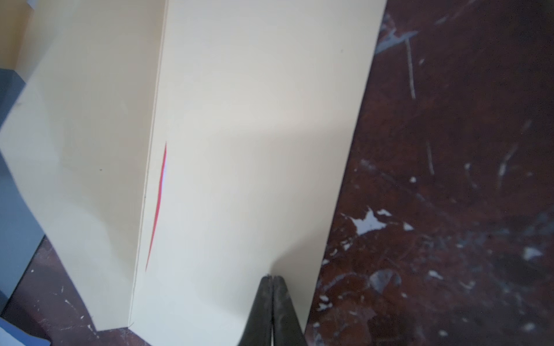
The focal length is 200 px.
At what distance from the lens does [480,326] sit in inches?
2.99

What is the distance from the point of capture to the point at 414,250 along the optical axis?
0.081m

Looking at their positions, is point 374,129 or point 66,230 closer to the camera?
point 374,129

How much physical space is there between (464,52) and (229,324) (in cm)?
15.4

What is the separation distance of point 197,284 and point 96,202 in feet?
0.283

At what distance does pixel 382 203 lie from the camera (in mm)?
83

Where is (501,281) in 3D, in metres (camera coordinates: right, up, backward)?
(0.082, -0.037, -0.074)

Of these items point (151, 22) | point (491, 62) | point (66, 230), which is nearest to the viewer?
point (491, 62)

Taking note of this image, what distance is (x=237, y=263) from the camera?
10.1 centimetres

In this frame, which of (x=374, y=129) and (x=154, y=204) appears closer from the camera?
(x=374, y=129)

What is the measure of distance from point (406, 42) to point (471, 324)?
0.104 meters

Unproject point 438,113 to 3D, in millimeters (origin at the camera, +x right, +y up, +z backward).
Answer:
(62, 21, -77)

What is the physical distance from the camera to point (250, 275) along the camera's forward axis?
0.100m

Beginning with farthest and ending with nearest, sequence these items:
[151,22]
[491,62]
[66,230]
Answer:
[66,230] → [151,22] → [491,62]

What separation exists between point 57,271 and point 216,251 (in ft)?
0.498

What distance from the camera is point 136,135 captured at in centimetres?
11.2

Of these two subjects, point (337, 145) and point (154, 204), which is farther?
point (154, 204)

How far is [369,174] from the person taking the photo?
0.277 ft

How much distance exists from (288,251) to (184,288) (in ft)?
0.222

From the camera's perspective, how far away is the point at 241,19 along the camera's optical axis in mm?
90

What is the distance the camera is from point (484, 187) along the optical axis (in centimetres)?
7.4

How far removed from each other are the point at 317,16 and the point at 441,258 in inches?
4.11

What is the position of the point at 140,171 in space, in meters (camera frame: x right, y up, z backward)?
(-0.081, 0.001, -0.113)
